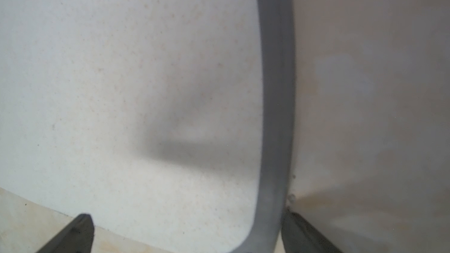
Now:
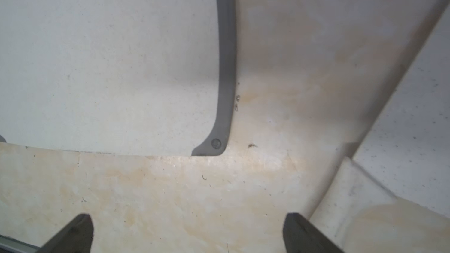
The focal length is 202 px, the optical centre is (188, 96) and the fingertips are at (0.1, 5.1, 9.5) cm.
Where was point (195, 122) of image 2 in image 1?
[219, 222]
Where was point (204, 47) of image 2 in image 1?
[235, 116]
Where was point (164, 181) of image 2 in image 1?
out of view
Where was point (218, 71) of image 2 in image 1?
[260, 157]
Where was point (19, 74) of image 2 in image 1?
[3, 115]
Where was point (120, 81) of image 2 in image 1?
[113, 144]
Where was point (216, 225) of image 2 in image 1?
out of view
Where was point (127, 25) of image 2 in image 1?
[120, 70]
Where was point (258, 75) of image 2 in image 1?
[330, 170]
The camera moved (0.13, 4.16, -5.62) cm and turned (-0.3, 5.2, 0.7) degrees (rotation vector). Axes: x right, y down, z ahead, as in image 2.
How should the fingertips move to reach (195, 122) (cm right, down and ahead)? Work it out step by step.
In image 1: (219, 222)
Lens distortion: small
Corrected for the turn = (219, 222) rotated by (0.3, -5.2, -0.7) degrees = (202, 219)
Shift in y = 219 − 122 = 97 px
Pixels from centre = 219 − 96 = 123 px
Depth = (focal length × move down − pixels from centre × move ahead) / shift = (202 × 4.16 − 123 × (-5.62)) / 97 = (840.32 − (-691.26)) / 97 = 1531.58 / 97 = 15.8 cm
Right of the camera = (x − centre x) × depth / focal length = (195 − 188) × 15.8 / 202 = 0.5 cm
Down from the camera = (y − centre y) × depth / focal length = (122 − 96) × 15.8 / 202 = 2.0 cm
From the fingertips = (right, down, depth) − fingertips = (0.5, 2.0, 15.8) − (0.1, 5.1, 9.5) = (0.4, -3.1, 6.3) cm
Between the fingers? no
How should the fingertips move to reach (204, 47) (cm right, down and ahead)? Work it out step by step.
In image 1: (235, 116)
Lens distortion: small
Corrected for the turn = (235, 116) rotated by (0.3, -5.2, -0.7) degrees = (216, 114)
Shift in y = 114 − 47 = 67 px
Pixels from centre = 114 − 96 = 18 px
Depth = (focal length × move down − pixels from centre × move ahead) / shift = (202 × 4.16 − 18 × (-5.62)) / 67 = (840.32 − (-101.16)) / 67 = 941.48 / 67 = 14.1 cm
Right of the camera ≈ 1.1 cm
Down from the camera ≈ -3.1 cm
From the fingertips = (right, down, depth) − fingertips = (1.1, -3.1, 14.1) − (0.1, 5.1, 9.5) = (1.0, -8.2, 4.6) cm
Between the fingers? no
